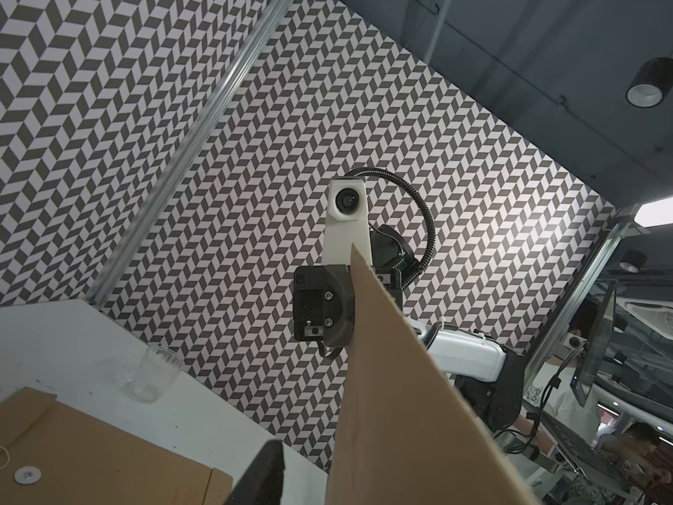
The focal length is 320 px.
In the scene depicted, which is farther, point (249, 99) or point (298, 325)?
point (249, 99)

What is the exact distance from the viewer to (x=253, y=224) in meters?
0.81

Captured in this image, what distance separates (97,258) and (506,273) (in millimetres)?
1023

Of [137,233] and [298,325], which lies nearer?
[298,325]

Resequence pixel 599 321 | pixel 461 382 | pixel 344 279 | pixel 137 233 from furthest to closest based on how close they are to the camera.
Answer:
pixel 137 233 > pixel 599 321 > pixel 461 382 > pixel 344 279

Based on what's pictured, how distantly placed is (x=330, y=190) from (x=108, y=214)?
0.66 metres

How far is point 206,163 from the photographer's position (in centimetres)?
81.4

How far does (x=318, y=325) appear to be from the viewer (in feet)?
0.95

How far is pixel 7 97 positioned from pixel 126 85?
0.18 m

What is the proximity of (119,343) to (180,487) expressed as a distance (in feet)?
1.14

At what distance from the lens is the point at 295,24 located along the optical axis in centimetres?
83.5

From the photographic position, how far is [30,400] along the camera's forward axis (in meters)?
0.45

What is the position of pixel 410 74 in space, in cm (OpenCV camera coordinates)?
(19.9, -43.6, 84.8)

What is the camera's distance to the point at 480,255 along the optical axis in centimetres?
84.4

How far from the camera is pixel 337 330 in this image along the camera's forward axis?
0.26m

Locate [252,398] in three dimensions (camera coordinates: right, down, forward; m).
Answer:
(-0.212, 0.351, 0.795)

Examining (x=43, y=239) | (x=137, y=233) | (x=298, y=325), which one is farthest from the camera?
(x=137, y=233)

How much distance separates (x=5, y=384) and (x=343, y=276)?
0.55 meters

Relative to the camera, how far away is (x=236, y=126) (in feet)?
2.69

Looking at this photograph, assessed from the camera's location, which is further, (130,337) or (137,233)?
(137,233)

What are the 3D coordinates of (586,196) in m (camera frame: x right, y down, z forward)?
(0.683, -0.143, 0.864)

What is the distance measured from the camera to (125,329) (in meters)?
0.74

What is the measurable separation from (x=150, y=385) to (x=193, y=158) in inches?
19.98
